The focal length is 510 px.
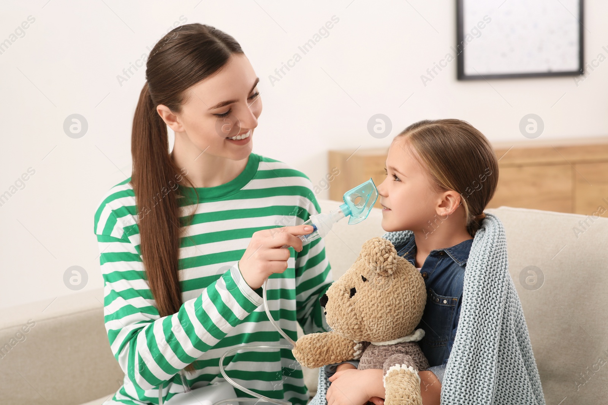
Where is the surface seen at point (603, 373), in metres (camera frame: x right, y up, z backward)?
(0.61, -0.35, -1.03)

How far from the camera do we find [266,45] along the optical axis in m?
2.97

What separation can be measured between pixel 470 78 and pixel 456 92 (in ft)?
0.42

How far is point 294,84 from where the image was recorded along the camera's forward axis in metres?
3.05

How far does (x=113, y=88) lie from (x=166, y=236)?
5.77 feet

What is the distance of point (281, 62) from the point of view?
3010mm

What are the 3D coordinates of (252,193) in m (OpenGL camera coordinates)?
(-0.13, 0.02, -1.25)

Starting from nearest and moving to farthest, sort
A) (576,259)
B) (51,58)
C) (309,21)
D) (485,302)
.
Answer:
1. (485,302)
2. (576,259)
3. (51,58)
4. (309,21)

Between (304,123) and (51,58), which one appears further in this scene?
(304,123)

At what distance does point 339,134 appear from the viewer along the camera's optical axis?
3215mm

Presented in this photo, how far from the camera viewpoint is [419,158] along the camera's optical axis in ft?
3.13

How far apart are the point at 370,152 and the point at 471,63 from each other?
1.05 m

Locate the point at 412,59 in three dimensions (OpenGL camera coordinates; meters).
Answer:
(0.69, 0.91, -3.22)

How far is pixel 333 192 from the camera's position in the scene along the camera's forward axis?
10.4 feet

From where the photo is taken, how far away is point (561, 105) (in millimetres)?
3439

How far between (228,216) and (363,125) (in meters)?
2.16

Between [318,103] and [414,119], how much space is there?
0.65m

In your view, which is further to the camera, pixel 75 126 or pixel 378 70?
pixel 378 70

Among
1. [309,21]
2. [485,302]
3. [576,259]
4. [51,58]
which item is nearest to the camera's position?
[485,302]

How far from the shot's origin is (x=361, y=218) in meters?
1.05

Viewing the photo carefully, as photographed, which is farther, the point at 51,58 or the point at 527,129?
the point at 527,129

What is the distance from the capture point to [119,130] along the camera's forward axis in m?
2.66

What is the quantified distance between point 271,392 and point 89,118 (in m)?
1.91
